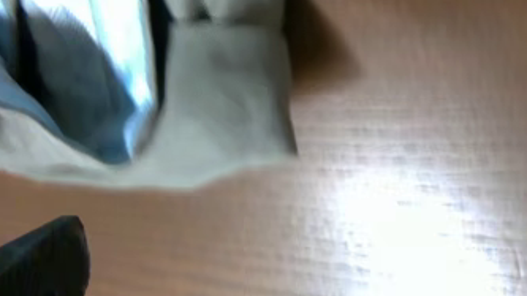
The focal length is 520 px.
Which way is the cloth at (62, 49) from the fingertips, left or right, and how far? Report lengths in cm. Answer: 9.1 cm left.
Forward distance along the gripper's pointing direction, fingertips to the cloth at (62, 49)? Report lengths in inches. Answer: 3.2 in.
